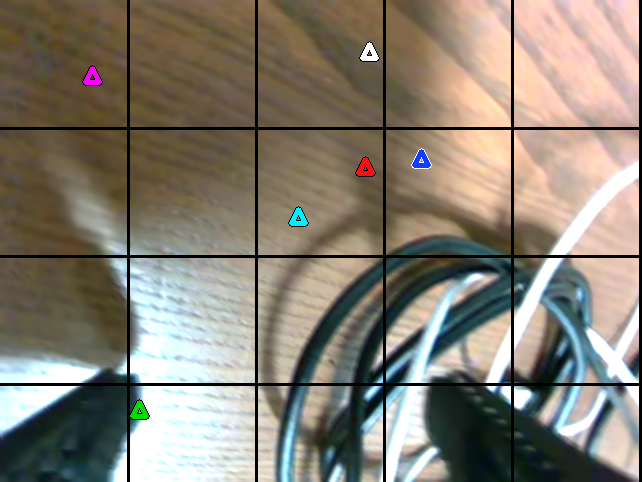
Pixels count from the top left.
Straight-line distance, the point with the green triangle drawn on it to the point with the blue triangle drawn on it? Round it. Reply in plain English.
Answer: approx 10 cm
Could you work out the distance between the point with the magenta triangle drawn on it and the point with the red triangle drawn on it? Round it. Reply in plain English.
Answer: I'd say 7 cm.
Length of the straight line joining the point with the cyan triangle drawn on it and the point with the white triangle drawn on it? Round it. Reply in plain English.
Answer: I'd say 4 cm.
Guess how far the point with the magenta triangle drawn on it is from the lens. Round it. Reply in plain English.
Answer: Approximately 8 cm.
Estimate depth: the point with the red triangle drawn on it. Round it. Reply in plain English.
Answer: 11 cm.
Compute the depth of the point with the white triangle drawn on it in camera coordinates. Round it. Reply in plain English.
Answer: Around 10 cm.
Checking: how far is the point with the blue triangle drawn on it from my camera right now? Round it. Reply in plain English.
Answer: That's 12 cm.
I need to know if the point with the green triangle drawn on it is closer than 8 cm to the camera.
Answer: Nope.
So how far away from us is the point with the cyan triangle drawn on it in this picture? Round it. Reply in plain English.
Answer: It's about 11 cm away.
